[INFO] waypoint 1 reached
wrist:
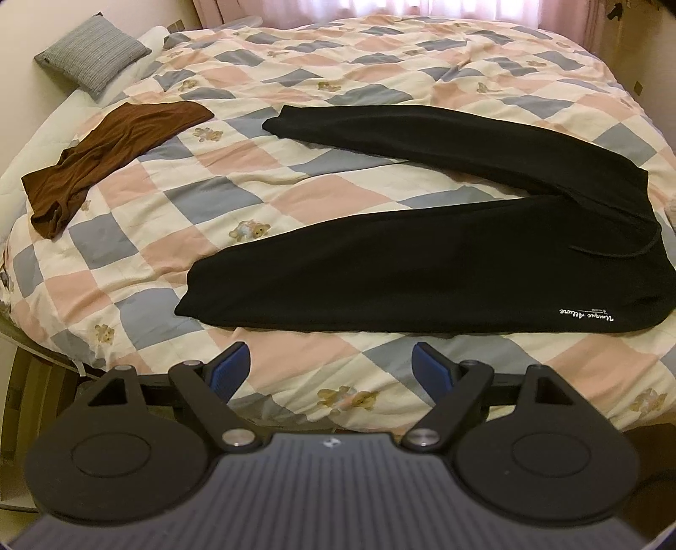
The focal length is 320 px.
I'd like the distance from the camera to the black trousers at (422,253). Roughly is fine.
around 43 cm
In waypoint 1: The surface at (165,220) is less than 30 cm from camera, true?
nope
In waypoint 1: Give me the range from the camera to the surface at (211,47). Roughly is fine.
around 93 cm
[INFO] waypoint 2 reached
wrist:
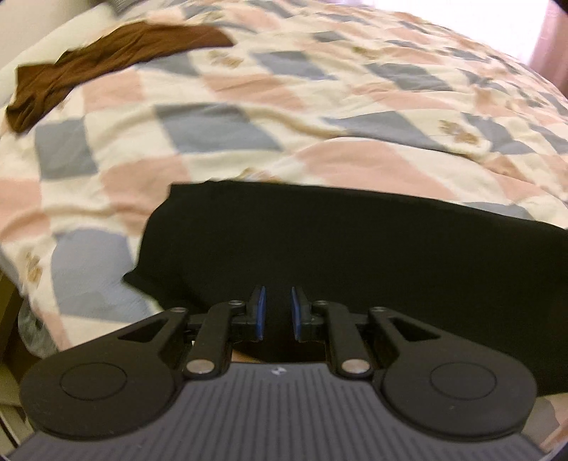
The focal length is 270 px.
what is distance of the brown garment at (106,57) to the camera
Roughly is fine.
around 43 cm
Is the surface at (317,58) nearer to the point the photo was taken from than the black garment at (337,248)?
nope
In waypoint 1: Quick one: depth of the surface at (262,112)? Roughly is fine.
around 71 cm
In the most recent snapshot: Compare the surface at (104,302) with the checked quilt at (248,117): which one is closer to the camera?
the surface at (104,302)
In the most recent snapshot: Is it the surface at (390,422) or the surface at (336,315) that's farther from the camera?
the surface at (336,315)
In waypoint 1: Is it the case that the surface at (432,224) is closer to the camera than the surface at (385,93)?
yep
